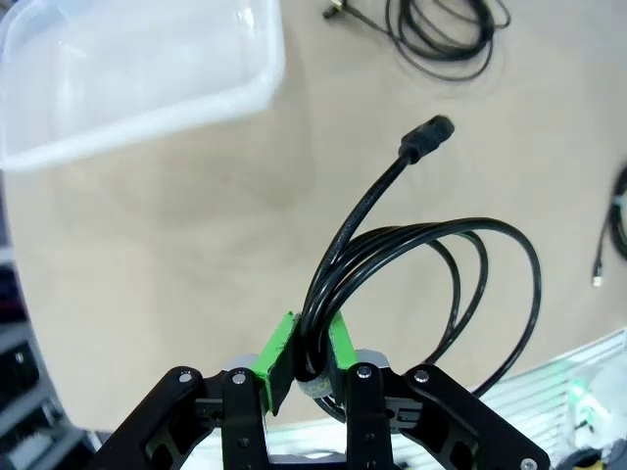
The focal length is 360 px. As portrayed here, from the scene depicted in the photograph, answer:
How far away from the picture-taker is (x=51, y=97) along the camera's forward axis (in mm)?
367

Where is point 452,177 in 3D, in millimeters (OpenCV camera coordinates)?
(159, -72, 378)

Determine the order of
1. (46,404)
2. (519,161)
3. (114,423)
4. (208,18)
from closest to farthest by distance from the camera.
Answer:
(208,18), (519,161), (114,423), (46,404)

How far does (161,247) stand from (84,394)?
273 mm

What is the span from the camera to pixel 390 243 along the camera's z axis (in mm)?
146

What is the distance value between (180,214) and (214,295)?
100 millimetres

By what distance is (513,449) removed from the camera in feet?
0.228

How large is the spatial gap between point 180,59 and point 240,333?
330mm

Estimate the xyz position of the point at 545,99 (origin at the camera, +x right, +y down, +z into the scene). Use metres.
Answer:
(0.302, -0.184, 0.363)

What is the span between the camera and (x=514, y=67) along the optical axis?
1.177 feet

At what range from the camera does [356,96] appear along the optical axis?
0.368m

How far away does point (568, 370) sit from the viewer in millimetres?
558

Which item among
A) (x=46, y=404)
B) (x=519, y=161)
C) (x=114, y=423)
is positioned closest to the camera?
(x=519, y=161)

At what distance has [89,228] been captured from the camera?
389 millimetres

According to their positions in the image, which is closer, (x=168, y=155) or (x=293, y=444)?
(x=168, y=155)

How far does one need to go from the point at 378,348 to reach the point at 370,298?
0.063 meters

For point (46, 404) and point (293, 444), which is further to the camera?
point (46, 404)

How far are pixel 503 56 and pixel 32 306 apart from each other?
0.733 metres

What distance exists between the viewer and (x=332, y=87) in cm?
36.8

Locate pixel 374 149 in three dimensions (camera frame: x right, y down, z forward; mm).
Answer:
(69, -101, 375)

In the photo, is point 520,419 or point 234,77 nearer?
point 234,77

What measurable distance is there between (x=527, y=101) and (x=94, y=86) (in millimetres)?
546

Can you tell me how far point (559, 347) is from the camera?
401 millimetres
